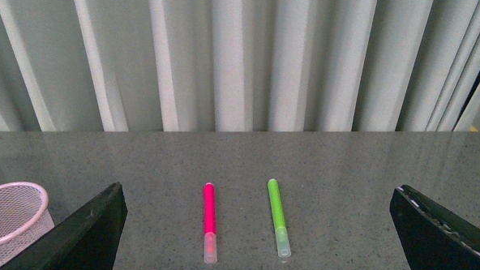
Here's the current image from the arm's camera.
[request] which direction should the robot hand go, and how much, to face the pink pen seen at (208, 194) straight on
(Unit: centimeters)
[reply] left: 3.5cm and down: 26.2cm
[request] Distance from the jaw tips to the pink pen along the approach axis? (Unit: centimeters)
[reply] 28.4cm
